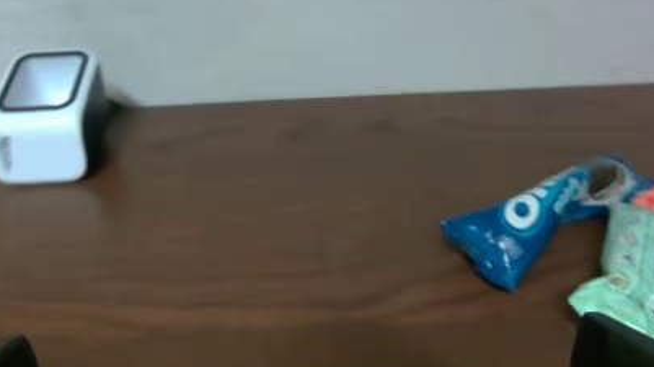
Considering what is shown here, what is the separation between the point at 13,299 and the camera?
0.336 meters

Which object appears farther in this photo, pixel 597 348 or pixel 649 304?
pixel 649 304

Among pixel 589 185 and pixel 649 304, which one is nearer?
pixel 649 304

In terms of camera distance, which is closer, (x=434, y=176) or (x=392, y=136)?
(x=434, y=176)

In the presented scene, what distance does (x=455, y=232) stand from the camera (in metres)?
0.360

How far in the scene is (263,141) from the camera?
52.6 cm

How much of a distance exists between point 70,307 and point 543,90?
21.34 inches

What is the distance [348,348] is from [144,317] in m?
0.128

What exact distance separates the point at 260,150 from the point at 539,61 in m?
0.338

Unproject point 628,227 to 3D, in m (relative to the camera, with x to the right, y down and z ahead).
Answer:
(0.190, 0.028, 0.347)

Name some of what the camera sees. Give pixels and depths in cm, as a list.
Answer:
- blue Oreo pack (534,214): 36.0 cm

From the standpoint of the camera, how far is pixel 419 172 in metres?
0.475

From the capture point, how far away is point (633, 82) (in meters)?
0.636

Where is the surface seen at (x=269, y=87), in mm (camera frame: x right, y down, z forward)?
(-65, -109, 597)

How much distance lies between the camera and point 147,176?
46.8cm

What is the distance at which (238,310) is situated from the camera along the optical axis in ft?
1.091

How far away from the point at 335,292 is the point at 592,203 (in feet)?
0.677

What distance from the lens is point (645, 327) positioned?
298 millimetres
